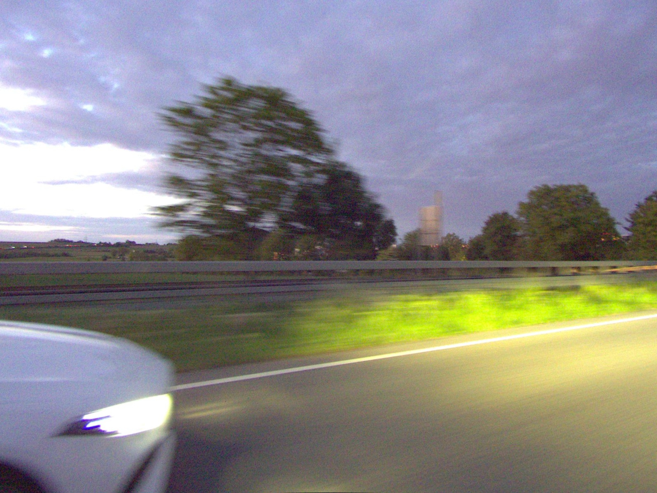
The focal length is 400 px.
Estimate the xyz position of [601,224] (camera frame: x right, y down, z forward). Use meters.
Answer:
(29.98, -2.37, 44.27)

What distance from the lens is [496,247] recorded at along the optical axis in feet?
178

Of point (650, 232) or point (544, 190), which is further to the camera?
point (544, 190)

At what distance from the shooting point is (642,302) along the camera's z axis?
1121cm

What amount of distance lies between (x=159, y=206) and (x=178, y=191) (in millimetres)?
2615

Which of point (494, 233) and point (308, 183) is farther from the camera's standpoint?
point (494, 233)

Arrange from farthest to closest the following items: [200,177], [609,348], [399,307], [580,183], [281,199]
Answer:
[580,183] → [200,177] → [281,199] → [399,307] → [609,348]

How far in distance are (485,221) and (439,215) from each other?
112 feet

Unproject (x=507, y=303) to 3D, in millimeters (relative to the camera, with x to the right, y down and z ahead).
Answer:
(4260, 1304, 9597)

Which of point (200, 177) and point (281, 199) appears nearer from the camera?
point (281, 199)

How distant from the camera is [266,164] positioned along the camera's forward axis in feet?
75.8

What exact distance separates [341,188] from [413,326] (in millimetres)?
16249

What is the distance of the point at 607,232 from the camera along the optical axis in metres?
45.0

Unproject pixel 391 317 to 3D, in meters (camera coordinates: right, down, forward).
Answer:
(1.13, 1.24, 7.31)

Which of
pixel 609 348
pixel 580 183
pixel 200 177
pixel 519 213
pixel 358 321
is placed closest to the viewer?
pixel 609 348

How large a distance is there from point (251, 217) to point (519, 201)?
42656 mm

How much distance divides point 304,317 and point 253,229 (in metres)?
14.6

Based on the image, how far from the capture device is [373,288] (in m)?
9.55

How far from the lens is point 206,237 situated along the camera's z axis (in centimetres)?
2050

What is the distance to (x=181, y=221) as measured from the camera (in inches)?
798

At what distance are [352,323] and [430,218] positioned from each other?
21.6 metres

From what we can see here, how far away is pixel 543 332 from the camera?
7.29 meters

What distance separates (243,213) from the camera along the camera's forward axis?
84.0 ft
